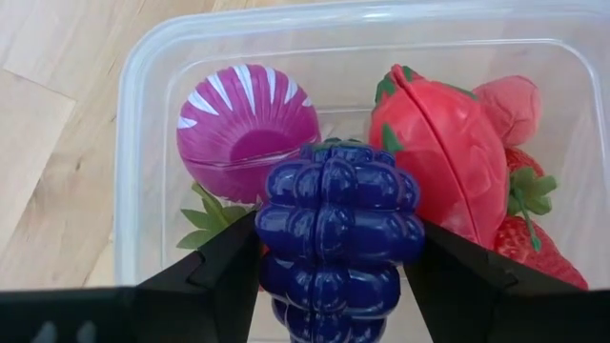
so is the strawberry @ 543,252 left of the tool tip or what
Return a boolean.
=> False
